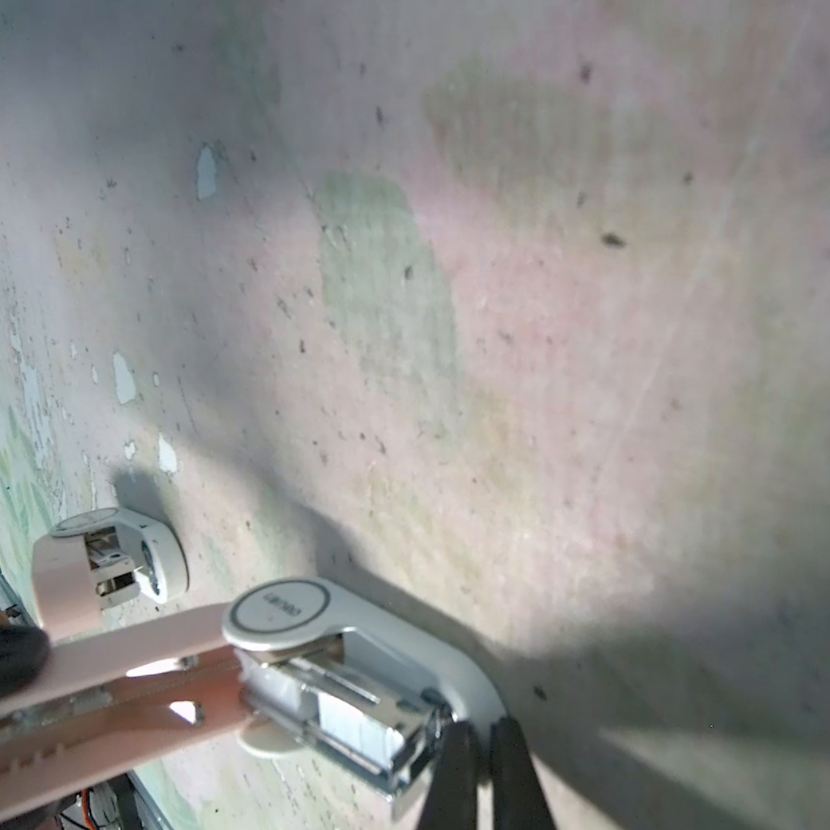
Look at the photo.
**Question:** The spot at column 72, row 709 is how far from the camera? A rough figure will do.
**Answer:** 0.11 m

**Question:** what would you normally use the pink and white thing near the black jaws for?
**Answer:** fastening sheets of paper together

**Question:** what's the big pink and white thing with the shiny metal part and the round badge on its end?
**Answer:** a stapler

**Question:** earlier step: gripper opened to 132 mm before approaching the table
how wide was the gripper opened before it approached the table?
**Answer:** it was opened to 132 mm.

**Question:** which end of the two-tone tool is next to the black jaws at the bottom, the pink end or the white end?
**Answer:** white

